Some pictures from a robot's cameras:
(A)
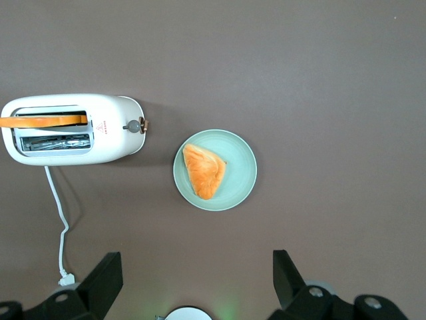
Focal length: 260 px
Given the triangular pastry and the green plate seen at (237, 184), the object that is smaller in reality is the triangular pastry.
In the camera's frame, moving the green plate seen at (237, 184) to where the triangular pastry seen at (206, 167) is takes 7 cm to the left, 5 cm up and 5 cm back.
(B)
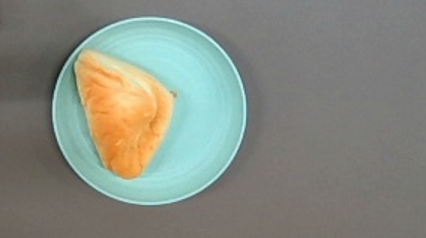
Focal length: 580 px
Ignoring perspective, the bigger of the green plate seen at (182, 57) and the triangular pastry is the green plate.
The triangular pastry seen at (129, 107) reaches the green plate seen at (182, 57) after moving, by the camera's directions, 5 cm to the right, 5 cm up and 3 cm forward.
